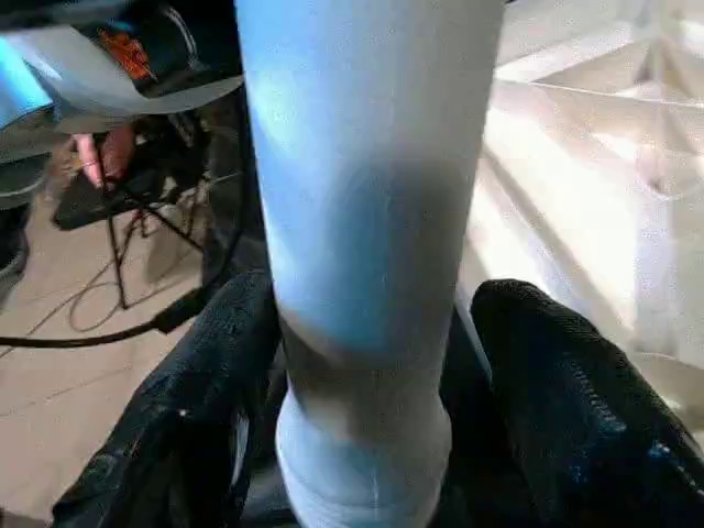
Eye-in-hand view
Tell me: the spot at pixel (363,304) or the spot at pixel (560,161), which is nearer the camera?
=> That's the spot at pixel (363,304).
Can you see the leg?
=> yes
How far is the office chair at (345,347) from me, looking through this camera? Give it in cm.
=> I don't see an office chair.
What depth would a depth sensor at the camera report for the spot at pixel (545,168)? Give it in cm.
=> About 28.8 cm from the camera.
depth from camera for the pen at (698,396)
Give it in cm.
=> The camera can't see the pen from here.
